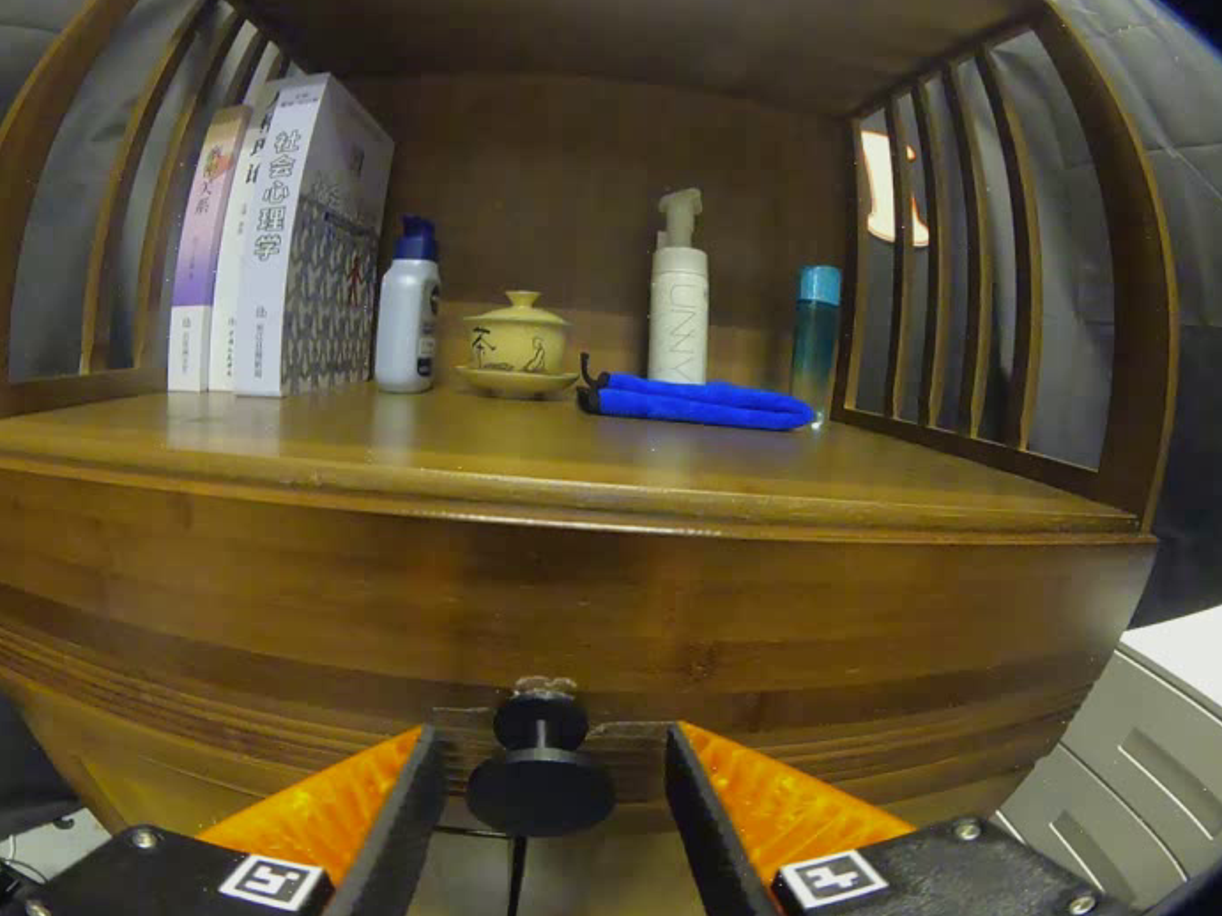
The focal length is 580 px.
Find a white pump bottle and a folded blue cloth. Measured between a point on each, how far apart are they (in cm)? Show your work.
White pump bottle: pixel (676, 301), depth ≈ 39.2 cm
Folded blue cloth: pixel (701, 402), depth ≈ 33.5 cm
Gap in the image plane ≈ 9.6 cm
Depth gap = 39.2 − 33.5 = 5.7 cm
Straight-line distance = √(gap in the image plane² + depth gap²) = √(9.6² + 5.7²) = 11.2 cm
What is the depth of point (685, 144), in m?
0.427
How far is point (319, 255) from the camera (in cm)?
32.7
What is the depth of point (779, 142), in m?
0.423
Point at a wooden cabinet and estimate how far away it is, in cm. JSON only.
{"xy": [536, 575], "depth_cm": 14.8}
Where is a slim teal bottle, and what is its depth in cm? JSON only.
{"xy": [817, 326], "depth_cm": 38.9}
